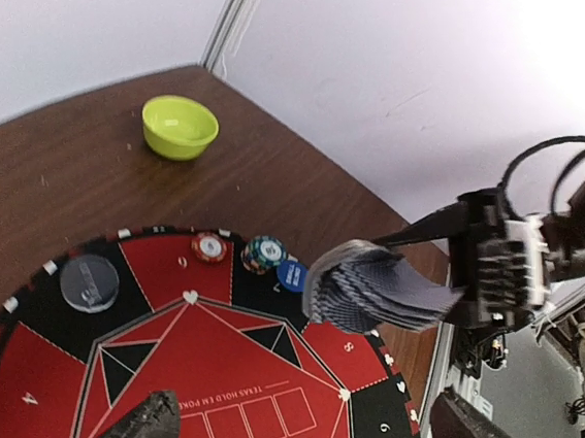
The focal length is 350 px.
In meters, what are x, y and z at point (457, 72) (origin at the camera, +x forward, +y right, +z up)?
(0.554, 0.301, 0.273)

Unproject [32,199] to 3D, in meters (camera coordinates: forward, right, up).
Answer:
(0.327, -0.302, 0.026)

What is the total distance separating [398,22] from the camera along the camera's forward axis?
0.559 m

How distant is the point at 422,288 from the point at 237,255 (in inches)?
10.54

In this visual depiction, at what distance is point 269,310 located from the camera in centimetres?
38.7

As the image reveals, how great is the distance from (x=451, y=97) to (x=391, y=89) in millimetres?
118

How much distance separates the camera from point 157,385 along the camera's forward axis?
27.3 centimetres

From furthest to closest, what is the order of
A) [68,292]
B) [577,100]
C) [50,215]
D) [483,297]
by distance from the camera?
1. [577,100]
2. [50,215]
3. [68,292]
4. [483,297]

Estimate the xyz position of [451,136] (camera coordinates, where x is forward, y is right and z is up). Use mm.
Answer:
(614, 306, 163)

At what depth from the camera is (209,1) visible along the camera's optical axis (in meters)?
0.613

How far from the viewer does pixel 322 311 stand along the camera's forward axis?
0.195 m

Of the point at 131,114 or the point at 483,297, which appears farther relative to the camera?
the point at 131,114

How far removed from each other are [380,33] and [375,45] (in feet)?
0.089

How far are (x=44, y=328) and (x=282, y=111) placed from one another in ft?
2.115

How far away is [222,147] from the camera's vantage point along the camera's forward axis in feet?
1.811

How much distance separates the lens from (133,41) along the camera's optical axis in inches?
20.51

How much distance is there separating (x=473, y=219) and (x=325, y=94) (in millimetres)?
540

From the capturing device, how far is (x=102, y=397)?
0.242 m

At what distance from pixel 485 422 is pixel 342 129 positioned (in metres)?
0.692

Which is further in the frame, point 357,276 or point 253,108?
point 253,108

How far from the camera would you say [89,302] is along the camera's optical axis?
0.287m

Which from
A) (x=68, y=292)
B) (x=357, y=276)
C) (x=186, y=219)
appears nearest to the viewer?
(x=357, y=276)

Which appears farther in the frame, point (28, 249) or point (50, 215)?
point (50, 215)
